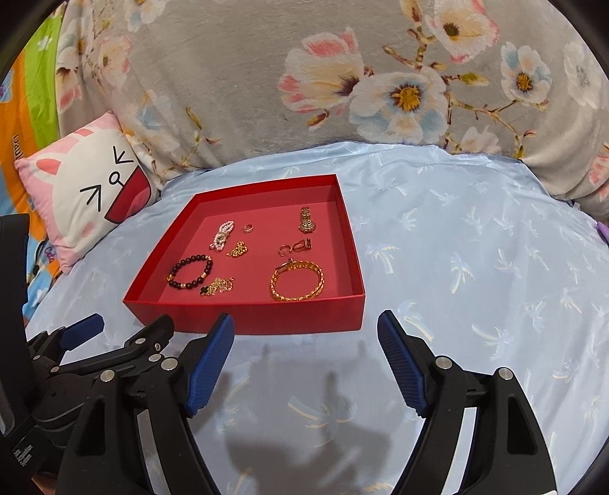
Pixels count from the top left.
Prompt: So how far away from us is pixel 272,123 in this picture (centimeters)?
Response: ~46.6 cm

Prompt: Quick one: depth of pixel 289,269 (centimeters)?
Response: ~27.1 cm

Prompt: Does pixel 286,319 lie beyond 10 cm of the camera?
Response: yes

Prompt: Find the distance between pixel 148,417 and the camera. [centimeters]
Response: ~14.2 cm

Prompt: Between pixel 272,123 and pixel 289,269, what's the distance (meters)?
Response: ~0.373 m

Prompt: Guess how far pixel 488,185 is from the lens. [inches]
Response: ~12.9 in

